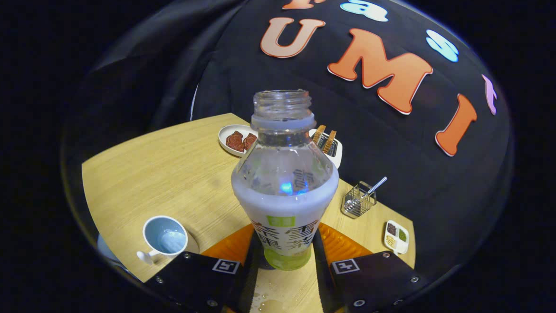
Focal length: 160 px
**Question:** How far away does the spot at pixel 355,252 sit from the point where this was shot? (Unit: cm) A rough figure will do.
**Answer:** 8

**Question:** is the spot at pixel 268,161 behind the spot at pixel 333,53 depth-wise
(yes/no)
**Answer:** no

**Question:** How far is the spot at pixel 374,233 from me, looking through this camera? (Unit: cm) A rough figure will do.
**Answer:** 36

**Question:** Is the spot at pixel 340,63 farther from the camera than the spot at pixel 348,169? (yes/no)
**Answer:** no

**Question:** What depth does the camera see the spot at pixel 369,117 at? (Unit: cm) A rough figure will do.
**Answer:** 45

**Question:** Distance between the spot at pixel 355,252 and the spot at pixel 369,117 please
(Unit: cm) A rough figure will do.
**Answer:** 51

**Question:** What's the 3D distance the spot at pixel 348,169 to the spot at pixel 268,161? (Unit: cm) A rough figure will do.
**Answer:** 56

